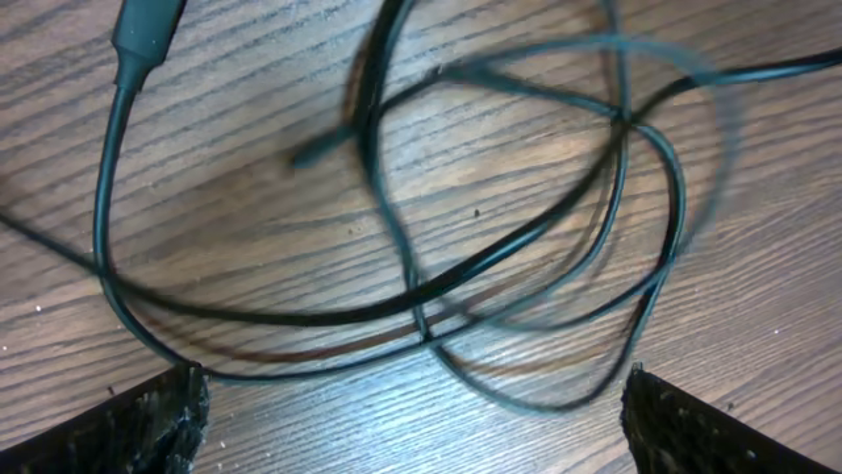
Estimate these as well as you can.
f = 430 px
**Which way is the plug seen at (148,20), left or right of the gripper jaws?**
From what I can see, left.

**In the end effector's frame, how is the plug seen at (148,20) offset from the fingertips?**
You'd move 8.8 centimetres to the left, 7.5 centimetres up and 8.3 centimetres forward.

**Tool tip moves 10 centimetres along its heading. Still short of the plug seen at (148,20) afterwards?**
no

